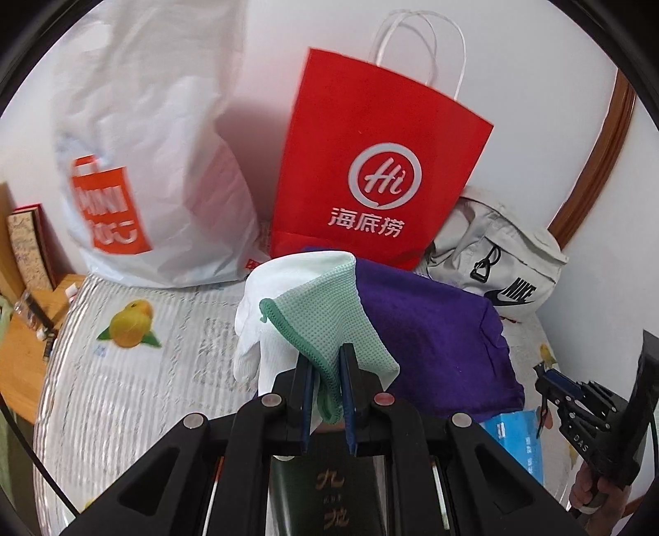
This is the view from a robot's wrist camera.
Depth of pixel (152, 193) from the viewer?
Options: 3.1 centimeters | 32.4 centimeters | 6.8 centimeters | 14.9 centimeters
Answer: 14.9 centimeters
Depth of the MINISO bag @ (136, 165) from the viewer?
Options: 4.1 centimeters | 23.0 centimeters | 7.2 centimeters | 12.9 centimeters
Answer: 12.9 centimeters
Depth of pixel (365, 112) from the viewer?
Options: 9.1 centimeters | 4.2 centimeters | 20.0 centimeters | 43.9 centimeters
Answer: 20.0 centimeters
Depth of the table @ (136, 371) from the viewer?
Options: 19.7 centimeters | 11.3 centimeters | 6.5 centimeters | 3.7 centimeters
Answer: 19.7 centimeters
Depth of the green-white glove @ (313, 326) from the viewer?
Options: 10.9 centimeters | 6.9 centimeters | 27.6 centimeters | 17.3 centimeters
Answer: 10.9 centimeters
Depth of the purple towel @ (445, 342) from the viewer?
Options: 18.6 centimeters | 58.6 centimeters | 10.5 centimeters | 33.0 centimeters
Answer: 33.0 centimeters
